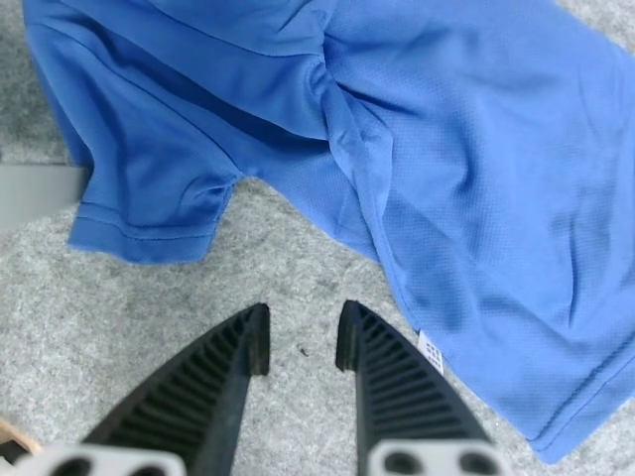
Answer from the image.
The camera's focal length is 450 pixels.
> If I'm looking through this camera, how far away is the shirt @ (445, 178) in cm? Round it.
Relative to the camera, the shirt @ (445, 178) sits at a depth of 21 cm.
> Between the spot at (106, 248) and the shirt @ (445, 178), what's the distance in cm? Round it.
Going straight from the spot at (106, 248) to the shirt @ (445, 178) covers 16 cm.
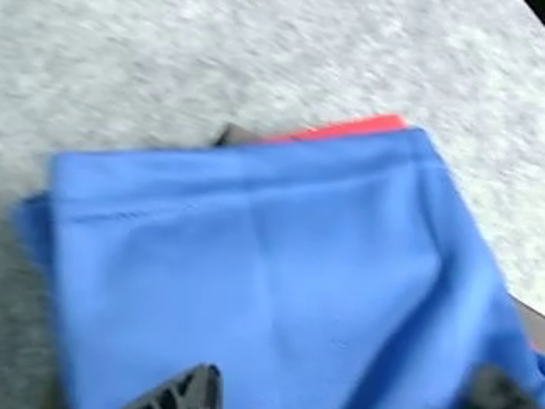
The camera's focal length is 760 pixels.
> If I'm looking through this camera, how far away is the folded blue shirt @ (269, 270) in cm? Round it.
Relative to the camera, the folded blue shirt @ (269, 270) sits at a depth of 28 cm.
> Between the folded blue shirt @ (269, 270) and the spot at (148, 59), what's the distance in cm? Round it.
Going straight from the folded blue shirt @ (269, 270) to the spot at (148, 59) covers 12 cm.
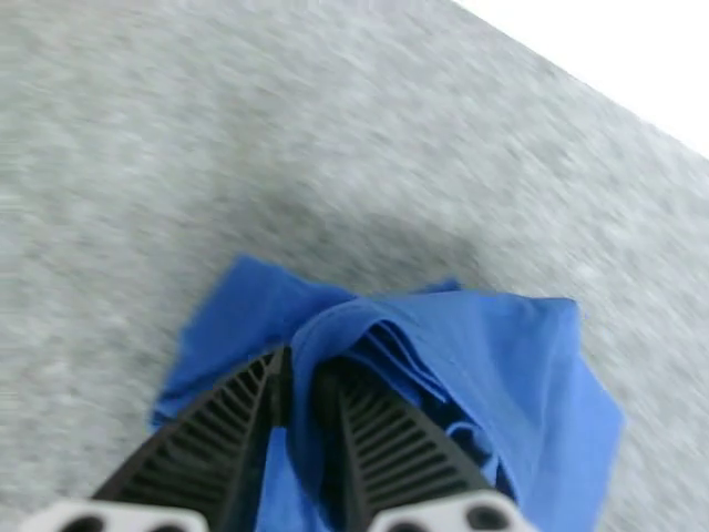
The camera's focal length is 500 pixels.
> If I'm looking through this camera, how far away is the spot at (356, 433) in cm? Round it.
Relative to the camera, the spot at (356, 433) sits at a depth of 10 cm.
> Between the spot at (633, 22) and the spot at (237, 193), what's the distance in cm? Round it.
Going straight from the spot at (633, 22) to the spot at (237, 193) covers 26 cm.
